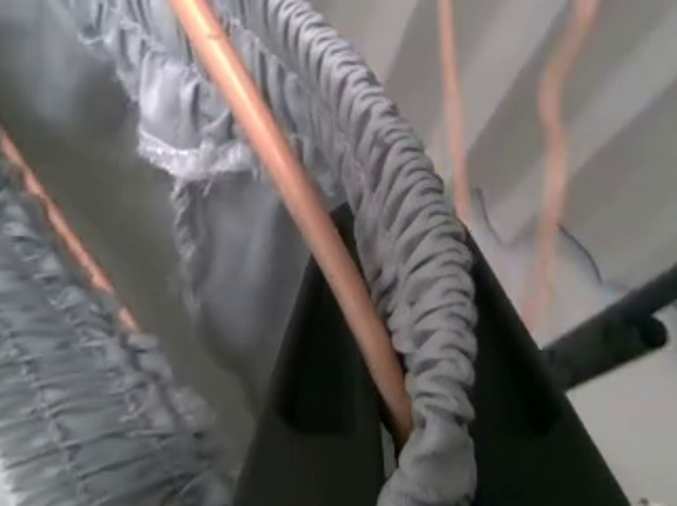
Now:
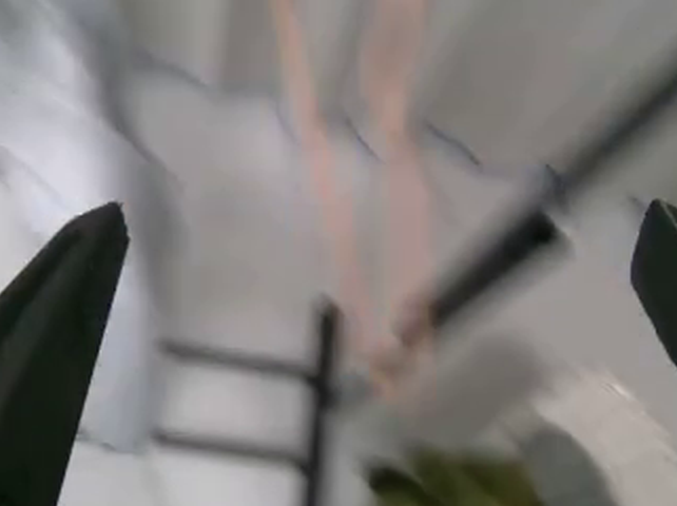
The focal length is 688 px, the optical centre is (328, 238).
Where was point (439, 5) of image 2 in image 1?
[597, 105]
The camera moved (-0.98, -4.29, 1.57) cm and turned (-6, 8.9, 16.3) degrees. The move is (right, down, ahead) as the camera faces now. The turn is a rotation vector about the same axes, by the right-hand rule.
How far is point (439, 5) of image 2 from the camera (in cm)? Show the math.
Same point in image 1: (597, 105)
Lens distortion: small
With the camera's turn undone = (597, 105) rotated by (6, -8.9, -16.3) degrees = (431, -19)
Disparity in y = -19 - 5 = -24 px
Pixels from centre = -19 - 238 = -257 px
Depth = (focal length · move down - pixels from centre · move ahead) / disparity = (688 · (-4.29) - (-257) · 1.57) / (-24) = (-2951.52 - (-403.49)) / (-24) = -2548.03 / (-24) = 106.2 cm
